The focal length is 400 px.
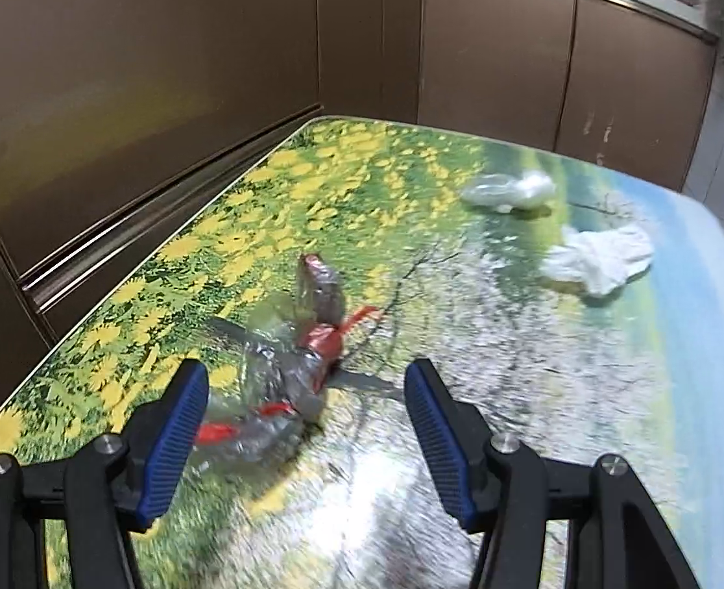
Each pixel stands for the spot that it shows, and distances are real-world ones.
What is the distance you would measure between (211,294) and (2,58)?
0.267m

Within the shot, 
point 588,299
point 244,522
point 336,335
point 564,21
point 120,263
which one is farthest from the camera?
point 564,21

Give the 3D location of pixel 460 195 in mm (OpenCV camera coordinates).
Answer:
(93, -89, 353)

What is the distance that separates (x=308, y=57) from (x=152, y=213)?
0.372 metres

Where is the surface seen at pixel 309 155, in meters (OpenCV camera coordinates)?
(-0.054, -0.149, 0.408)

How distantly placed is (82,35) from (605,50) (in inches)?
45.47

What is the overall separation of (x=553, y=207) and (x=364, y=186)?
0.185 meters

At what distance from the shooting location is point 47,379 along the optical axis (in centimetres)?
18.1

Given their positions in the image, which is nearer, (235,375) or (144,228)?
(235,375)

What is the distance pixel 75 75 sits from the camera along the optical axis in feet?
0.805

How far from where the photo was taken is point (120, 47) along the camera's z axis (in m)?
0.273

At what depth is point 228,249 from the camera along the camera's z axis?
28.2 centimetres

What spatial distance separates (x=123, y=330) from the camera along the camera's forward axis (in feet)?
0.713

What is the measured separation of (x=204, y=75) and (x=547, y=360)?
44.8cm

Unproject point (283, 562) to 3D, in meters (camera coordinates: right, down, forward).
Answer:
(-0.028, 0.110, 0.134)

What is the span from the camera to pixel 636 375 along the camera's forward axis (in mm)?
207

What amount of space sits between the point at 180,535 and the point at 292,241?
8.45 inches

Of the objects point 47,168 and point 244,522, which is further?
point 47,168

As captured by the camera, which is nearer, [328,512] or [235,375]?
[328,512]

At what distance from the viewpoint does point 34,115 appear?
22.5 cm

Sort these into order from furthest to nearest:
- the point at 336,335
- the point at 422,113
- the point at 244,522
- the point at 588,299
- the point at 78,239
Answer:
the point at 422,113 → the point at 78,239 → the point at 588,299 → the point at 336,335 → the point at 244,522

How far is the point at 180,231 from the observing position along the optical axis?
0.297 meters

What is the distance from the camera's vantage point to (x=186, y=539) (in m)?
0.135
